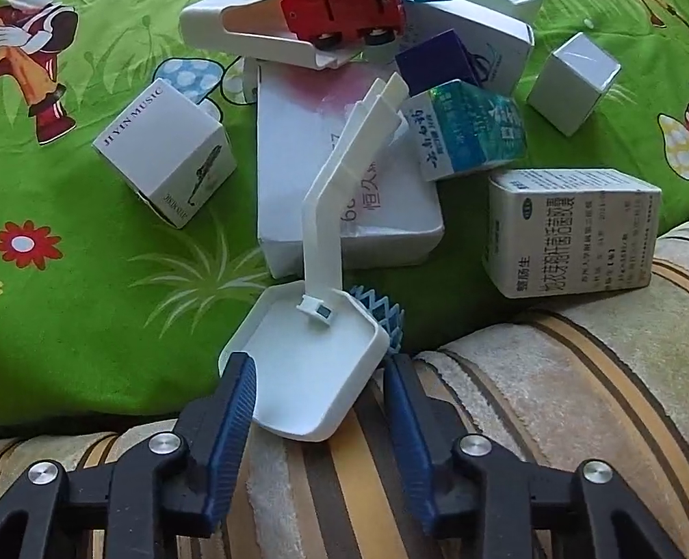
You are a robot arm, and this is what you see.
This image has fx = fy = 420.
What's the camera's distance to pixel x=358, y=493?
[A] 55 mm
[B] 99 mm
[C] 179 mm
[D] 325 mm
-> [B]
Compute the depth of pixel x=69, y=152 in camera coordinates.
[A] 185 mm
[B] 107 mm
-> [A]
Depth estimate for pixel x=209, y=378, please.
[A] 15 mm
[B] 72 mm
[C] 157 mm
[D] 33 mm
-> [C]
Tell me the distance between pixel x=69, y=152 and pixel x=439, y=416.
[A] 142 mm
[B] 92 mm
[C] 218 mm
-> [C]
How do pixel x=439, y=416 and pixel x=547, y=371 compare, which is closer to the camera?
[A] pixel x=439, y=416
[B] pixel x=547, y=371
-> [A]
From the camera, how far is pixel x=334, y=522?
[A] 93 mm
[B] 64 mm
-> [A]
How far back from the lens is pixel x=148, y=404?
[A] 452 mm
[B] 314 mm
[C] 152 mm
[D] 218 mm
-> [C]
